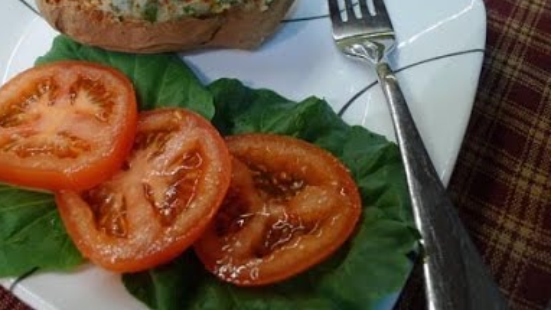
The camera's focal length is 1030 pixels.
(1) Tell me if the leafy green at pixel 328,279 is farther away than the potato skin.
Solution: No.
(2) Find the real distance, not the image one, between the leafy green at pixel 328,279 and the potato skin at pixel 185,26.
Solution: 13cm.
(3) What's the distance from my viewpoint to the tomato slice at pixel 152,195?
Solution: 37cm.
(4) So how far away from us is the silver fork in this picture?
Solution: 37cm.
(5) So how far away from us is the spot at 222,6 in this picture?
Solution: 43cm.
